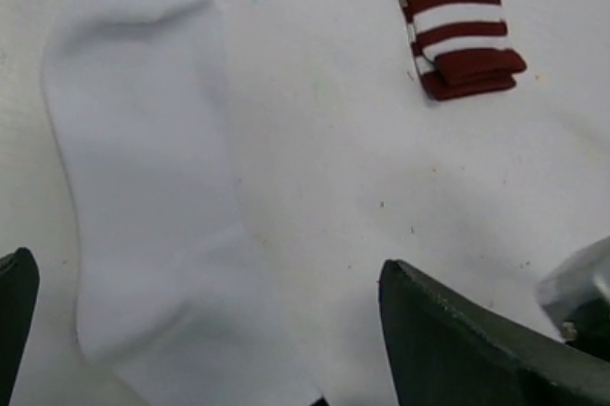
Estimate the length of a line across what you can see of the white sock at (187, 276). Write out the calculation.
Physical size: about 8.9 cm
Edge pixels: (76, 308), (257, 256)
Apparent size = sqrt((257 - 76)^2 + (308 - 256)^2) = 188 px
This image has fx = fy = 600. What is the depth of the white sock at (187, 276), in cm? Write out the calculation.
Distance = focal length * physical size / apparent size = 600 * 8.9 / 188 = 28.4 cm
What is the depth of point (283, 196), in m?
0.302
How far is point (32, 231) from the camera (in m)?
0.250
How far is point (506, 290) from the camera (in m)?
0.369
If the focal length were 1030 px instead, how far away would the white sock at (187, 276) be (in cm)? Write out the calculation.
Distance = focal length * physical size / apparent size = 1030 * 8.9 / 188 = 48.8 cm
